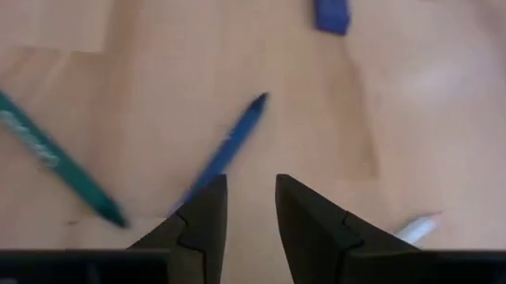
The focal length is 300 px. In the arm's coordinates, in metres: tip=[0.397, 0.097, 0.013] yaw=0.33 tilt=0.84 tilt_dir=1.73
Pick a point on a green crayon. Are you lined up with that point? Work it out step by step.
Green crayon: pixel (48, 151)
Spot straight below the gripper: (240, 202)
Offset right in the picture ≈ -0.079 m
Offset up in the picture ≈ 0.014 m
Picture right, in the arm's axes = (cos(yaw), sin(yaw)) = (cos(0.33), sin(0.33)) = (0.946, 0.324)
Picture up, in the arm's axes = (-sin(yaw), cos(yaw)) = (-0.324, 0.946)
Move = offset right * picture right + offset up * picture up = -0.079 * (0.946, 0.324) + 0.014 * (-0.324, 0.946) = (-0.079, -0.012) m
Goal = tip + move = (0.397, 0.097) + (-0.079, -0.012) = (0.318, 0.085) m
Length of the move = sqrt((-0.079)^2 + (-0.012)^2) = 0.080 m
Lined up (within 0.02 m)? 0.080 >= 0.02, so no
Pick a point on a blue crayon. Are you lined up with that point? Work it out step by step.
Blue crayon: pixel (225, 151)
Spot straight below the gripper: (240, 202)
Offset right in the picture ≈ -0.008 m
Offset up in the picture ≈ 0.021 m
Picture right, in the arm's axes = (cos(yaw), sin(yaw)) = (cos(0.33), sin(0.33)) = (0.946, 0.324)
Picture up, in the arm's axes = (-sin(yaw), cos(yaw)) = (-0.324, 0.946)
Move = offset right * picture right + offset up * picture up = -0.008 * (0.946, 0.324) + 0.021 * (-0.324, 0.946) = (-0.014, 0.017) m
Goal = tip + move = (0.397, 0.097) + (-0.014, 0.017) = (0.383, 0.114) m
Length of the move = sqrt((-0.014)^2 + 0.017^2) = 0.022 m
Lined up (within 0.02 m)? 0.022 >= 0.02, so no
